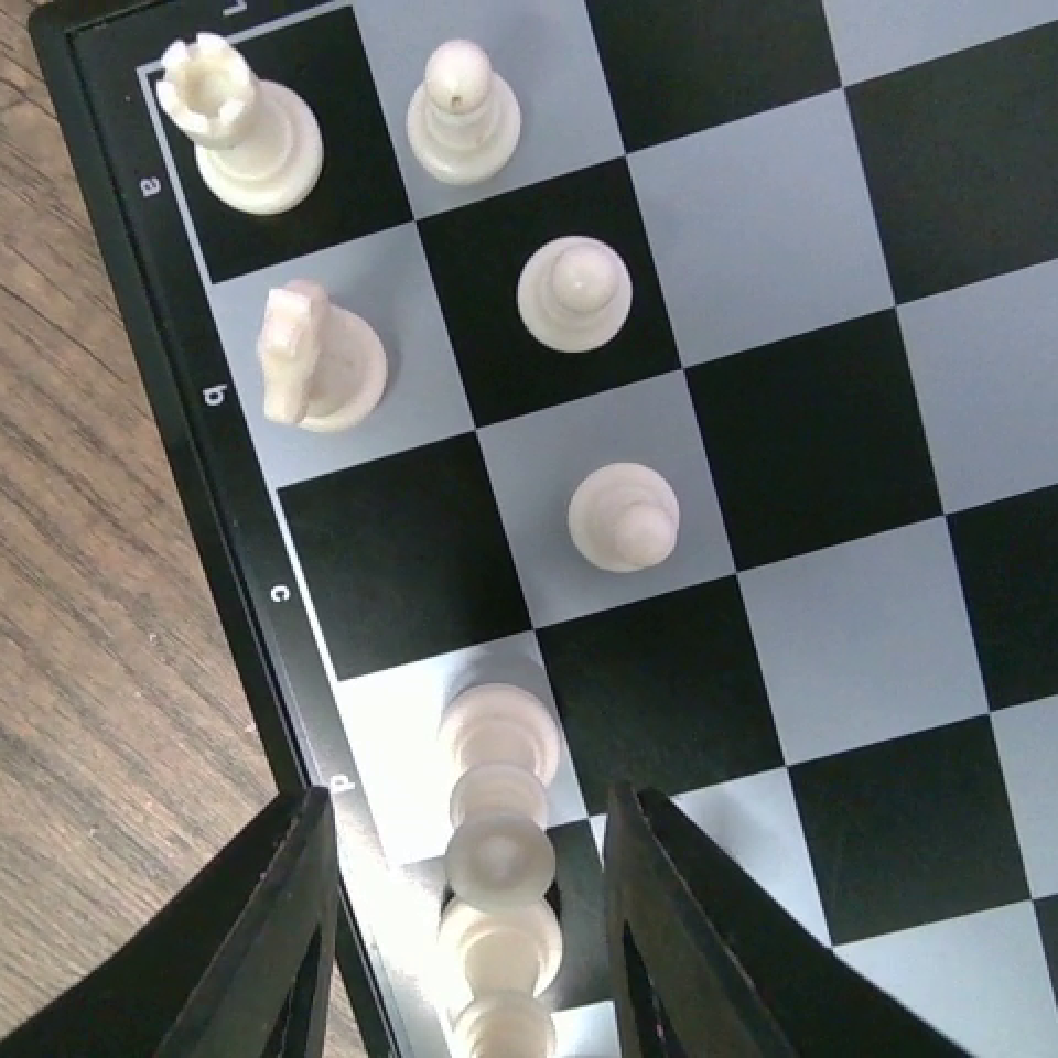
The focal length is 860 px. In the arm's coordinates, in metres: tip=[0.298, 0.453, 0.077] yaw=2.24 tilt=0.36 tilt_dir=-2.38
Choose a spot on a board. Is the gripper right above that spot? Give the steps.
Board: pixel (882, 210)
Where the gripper would land: (472, 782)
Error right in the image ≈ 0.059 m
Error up in the image ≈ 0.077 m
Image right, in the arm's axes = (cos(yaw), sin(yaw)) = (cos(2.24), sin(2.24)) = (-0.620, 0.784)
Image up, in the arm's axes = (-sin(yaw), cos(yaw)) = (-0.784, -0.620)
Move = error right × image right + error up × image up = 0.059 × (-0.620, 0.784) + 0.077 × (-0.784, -0.620) = (-0.097, -0.001) m
Target = tip + move = (0.298, 0.453) + (-0.097, -0.001) = (0.201, 0.452) m
Distance to move = √((-0.097)² + (-0.001)²) = 0.097 m
Lined up (within 0.02 m)? 0.097 ≥ 0.02, so no
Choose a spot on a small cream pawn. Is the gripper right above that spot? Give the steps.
Small cream pawn: pixel (466, 115)
Where the gripper would land: (472, 782)
Error right in the image ≈ -0.001 m
Error up in the image ≈ 0.085 m
Image right, in the arm's axes = (cos(yaw), sin(yaw)) = (cos(2.24), sin(2.24)) = (-0.620, 0.784)
Image up, in the arm's axes = (-sin(yaw), cos(yaw)) = (-0.784, -0.620)
Move = error right × image right + error up × image up = -0.001 × (-0.620, 0.784) + 0.085 × (-0.784, -0.620) = (-0.066, -0.053) m
Target = tip + move = (0.298, 0.453) + (-0.066, -0.053) = (0.232, 0.400) m
Distance to move = √((-0.066)² + (-0.053)²) = 0.085 m
Lined up (within 0.02 m)? 0.085 ≥ 0.02, so no
